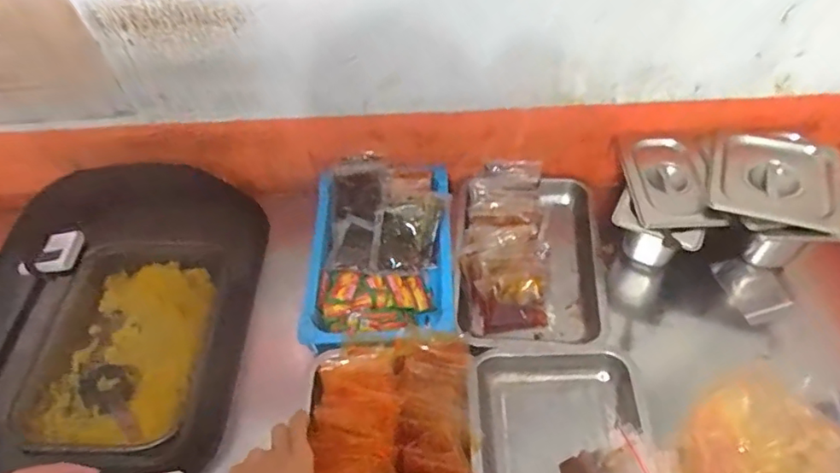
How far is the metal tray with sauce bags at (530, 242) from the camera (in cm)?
80.5
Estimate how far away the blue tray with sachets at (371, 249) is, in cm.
80.8
